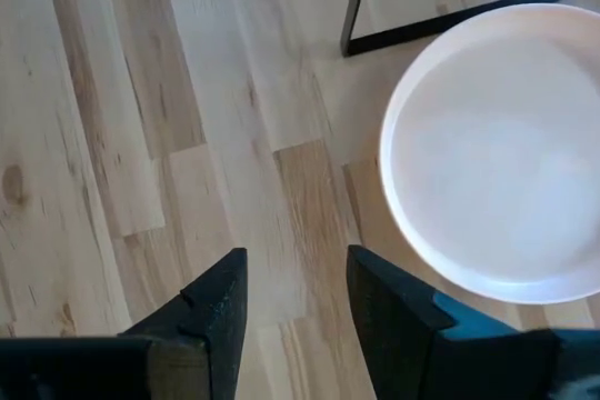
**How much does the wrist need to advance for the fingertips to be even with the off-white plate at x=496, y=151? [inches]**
5.7

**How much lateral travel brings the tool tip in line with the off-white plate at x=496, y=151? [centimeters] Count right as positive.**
14.7

